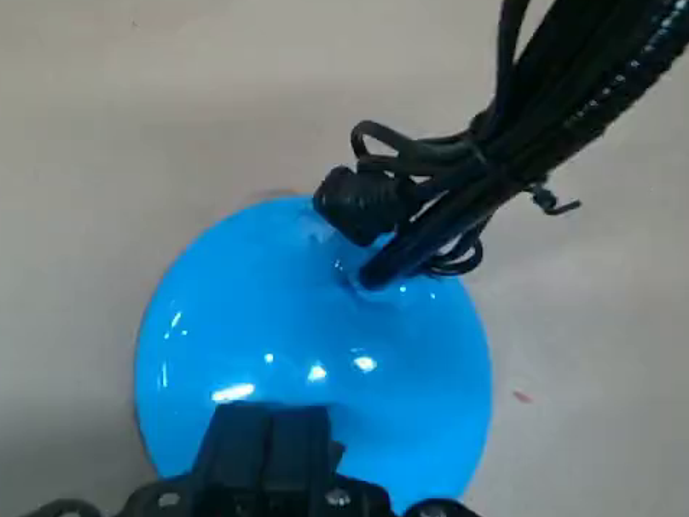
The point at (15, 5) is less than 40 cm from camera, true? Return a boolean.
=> True
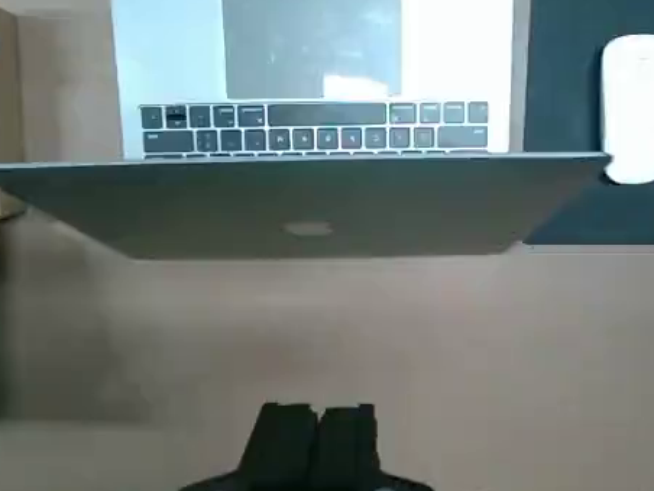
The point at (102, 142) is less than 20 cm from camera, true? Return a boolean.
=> False
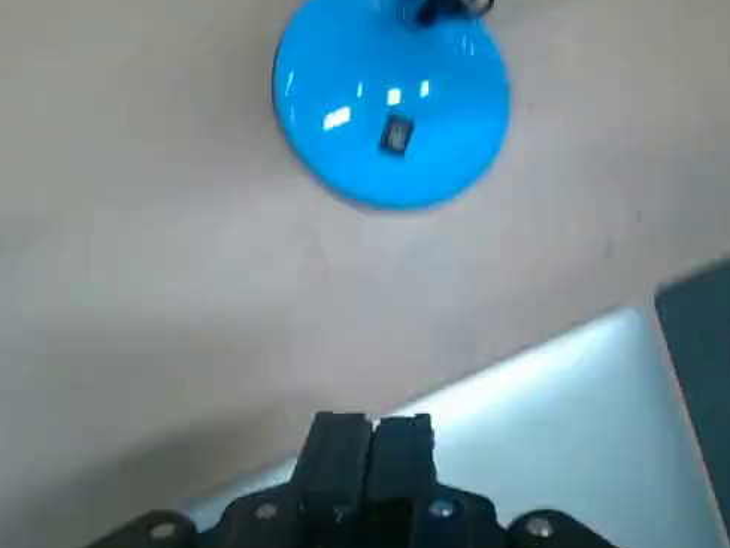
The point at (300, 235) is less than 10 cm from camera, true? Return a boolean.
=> False
